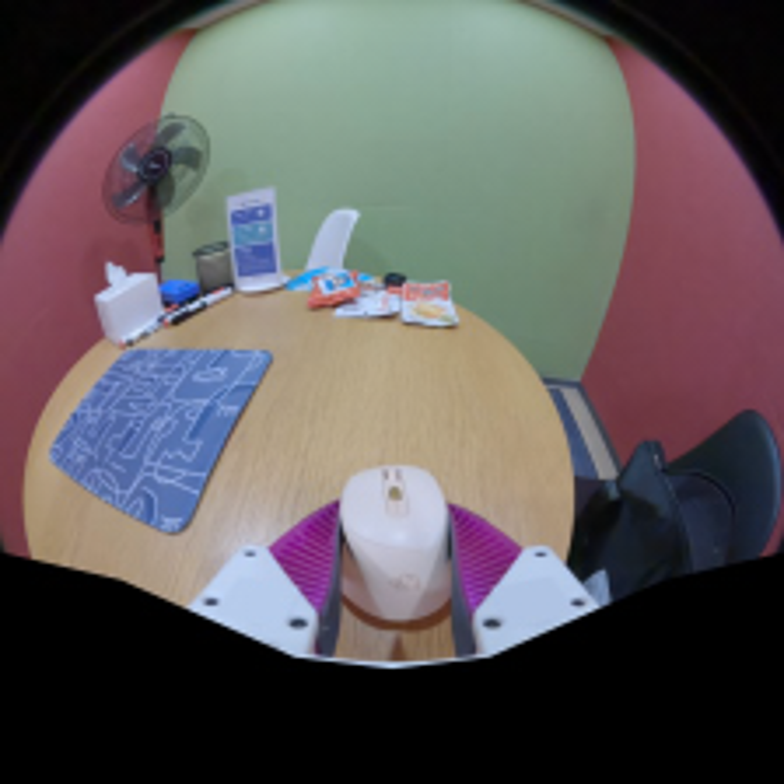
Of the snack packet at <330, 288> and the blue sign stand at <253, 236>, the blue sign stand is taller.
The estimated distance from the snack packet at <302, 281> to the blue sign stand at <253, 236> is 0.139 m.
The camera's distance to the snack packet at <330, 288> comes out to 0.471 m.
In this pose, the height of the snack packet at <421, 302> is 0.019 m.
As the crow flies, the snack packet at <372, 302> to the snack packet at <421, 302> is 0.081 m.
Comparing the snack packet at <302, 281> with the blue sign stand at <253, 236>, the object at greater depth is the snack packet.
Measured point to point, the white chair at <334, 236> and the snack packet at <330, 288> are 0.542 m apart.
